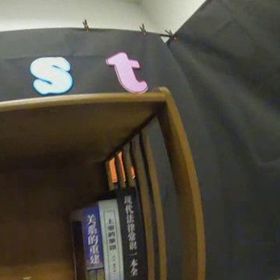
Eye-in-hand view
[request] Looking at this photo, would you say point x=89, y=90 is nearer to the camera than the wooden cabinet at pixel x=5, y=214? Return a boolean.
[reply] False
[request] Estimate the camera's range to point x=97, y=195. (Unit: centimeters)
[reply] About 65.6 cm.
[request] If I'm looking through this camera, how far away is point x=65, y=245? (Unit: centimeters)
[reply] About 58.0 cm.
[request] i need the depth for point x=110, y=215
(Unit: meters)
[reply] About 0.462 m.
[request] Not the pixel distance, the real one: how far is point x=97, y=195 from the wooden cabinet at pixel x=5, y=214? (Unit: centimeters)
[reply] About 24.3 cm.
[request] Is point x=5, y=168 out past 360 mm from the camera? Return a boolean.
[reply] True
